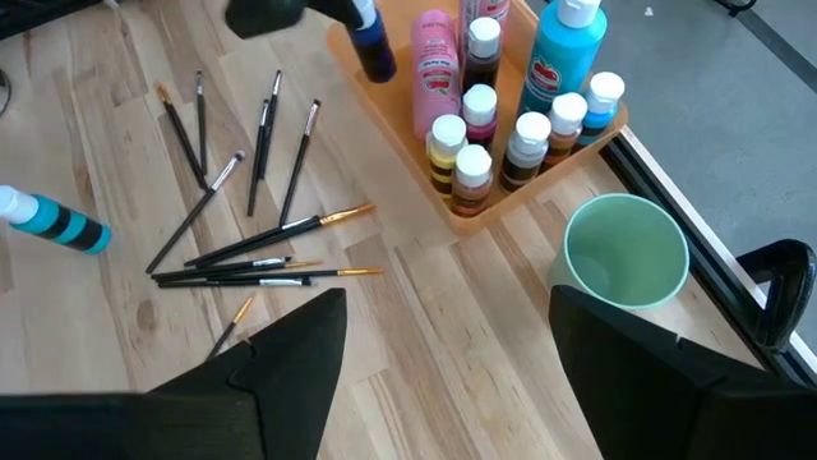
If the robot pushed the paintbrush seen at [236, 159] sideways toward the white cap seen at [480, 96], would it push to the right or left, as seen by the camera?
Answer:
right
Suppose a caption reads 'the paintbrush appears on the right side of the white cap seen at [480, 96]'. Is the caption in error?
Answer:
yes
Viewing this photo on a small screen that starts at the top and scrolls down, which of the pink bottle seen at [435, 61] or the paintbrush comes into view first?
Answer:
the pink bottle
